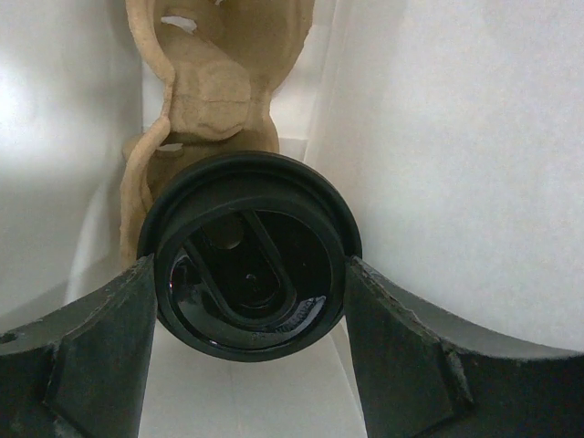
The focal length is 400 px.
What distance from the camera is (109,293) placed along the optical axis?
10.0cm

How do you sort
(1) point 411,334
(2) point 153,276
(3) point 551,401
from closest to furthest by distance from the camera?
(3) point 551,401
(1) point 411,334
(2) point 153,276

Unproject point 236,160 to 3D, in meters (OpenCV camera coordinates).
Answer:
(-0.020, -0.021, 0.137)

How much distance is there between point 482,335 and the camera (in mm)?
81

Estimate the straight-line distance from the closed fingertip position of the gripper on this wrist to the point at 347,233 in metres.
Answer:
0.037

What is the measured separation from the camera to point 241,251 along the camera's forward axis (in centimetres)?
14.3

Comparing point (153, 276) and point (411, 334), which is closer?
point (411, 334)

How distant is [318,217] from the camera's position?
0.134 m

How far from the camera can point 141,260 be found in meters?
0.130

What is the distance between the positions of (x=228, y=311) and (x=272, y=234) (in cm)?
3.3

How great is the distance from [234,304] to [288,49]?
0.356ft

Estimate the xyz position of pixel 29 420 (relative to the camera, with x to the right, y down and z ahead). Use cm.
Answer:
(-4.2, 3.2, 5.9)

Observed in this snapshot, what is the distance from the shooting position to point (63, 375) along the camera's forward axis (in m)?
0.067

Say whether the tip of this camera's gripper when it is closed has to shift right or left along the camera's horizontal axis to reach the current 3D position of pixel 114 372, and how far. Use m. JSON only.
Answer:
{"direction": "left", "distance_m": 0.028}

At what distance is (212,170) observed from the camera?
0.449 feet

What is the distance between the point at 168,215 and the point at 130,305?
4.2 cm

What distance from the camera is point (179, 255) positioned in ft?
0.446

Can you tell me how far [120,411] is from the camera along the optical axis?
9.7cm

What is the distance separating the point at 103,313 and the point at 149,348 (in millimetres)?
42

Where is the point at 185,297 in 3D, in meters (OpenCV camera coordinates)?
(-0.039, 0.029, 0.142)

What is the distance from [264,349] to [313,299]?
0.027 metres

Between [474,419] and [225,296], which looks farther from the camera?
[225,296]

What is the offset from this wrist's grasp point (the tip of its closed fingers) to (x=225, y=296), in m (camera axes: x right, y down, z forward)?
(-0.009, 0.011, -0.005)

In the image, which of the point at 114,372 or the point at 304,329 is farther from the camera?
the point at 304,329

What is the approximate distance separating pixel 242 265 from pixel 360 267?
0.140 feet

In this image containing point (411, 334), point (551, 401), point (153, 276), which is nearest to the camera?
point (551, 401)
